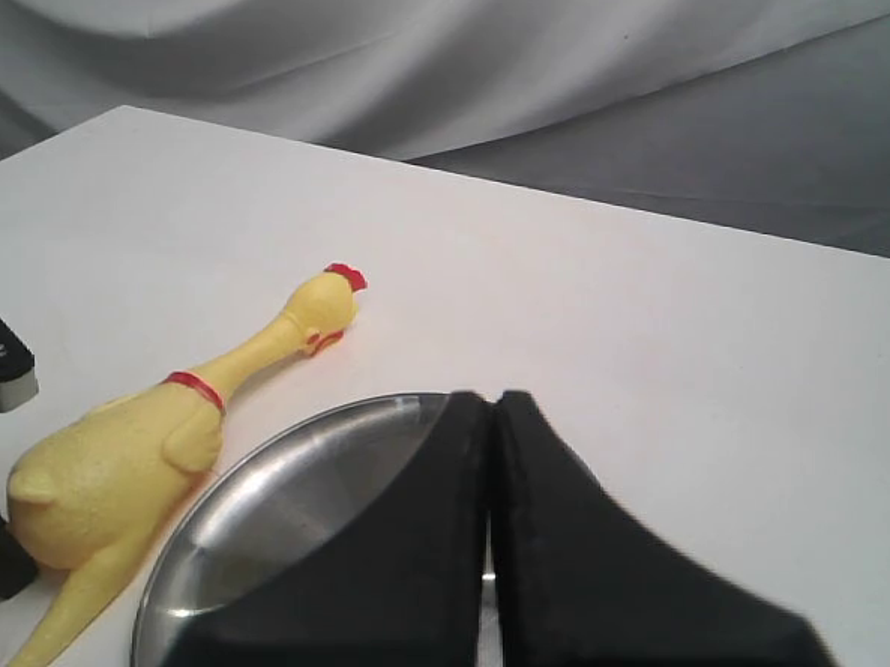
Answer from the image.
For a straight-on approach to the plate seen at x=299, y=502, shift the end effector 11 cm left and 22 cm down.
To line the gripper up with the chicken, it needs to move 20 cm left.
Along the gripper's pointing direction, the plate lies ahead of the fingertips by 29 cm.
